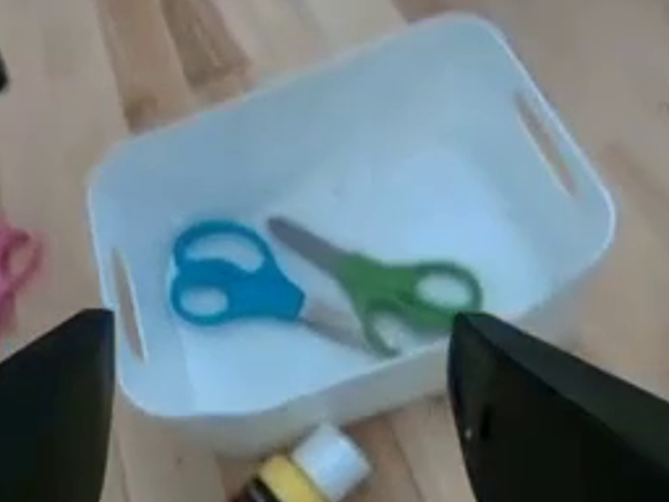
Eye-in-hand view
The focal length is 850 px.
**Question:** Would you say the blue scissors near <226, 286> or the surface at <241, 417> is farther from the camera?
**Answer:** The blue scissors near <226, 286> is deeper.

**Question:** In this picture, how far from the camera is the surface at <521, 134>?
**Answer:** Depth: 39 centimetres.

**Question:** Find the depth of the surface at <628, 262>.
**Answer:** Roughly 40 centimetres.

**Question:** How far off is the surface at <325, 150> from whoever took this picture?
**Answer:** 43 centimetres from the camera.

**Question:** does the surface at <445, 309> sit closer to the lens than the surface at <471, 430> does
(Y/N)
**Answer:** N

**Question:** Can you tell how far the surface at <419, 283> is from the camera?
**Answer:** That's 41 centimetres.

